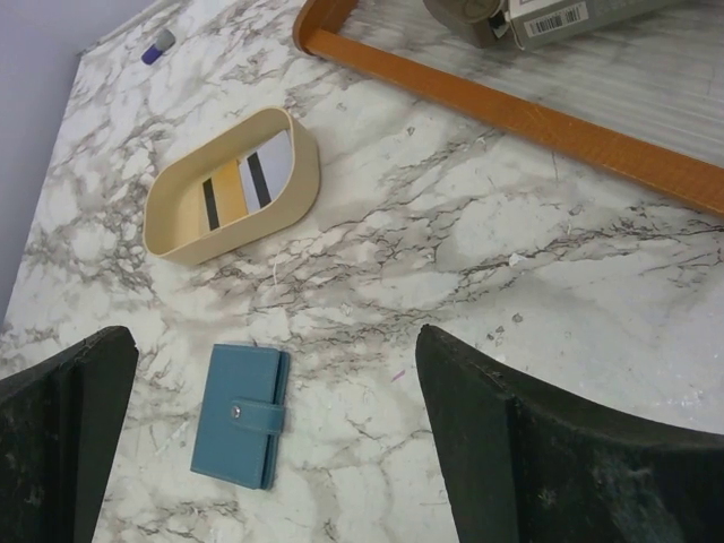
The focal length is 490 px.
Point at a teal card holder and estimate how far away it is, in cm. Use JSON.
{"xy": [242, 407], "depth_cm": 37.8}
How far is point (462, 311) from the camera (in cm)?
31.5
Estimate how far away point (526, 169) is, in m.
0.314
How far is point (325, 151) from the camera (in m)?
0.427
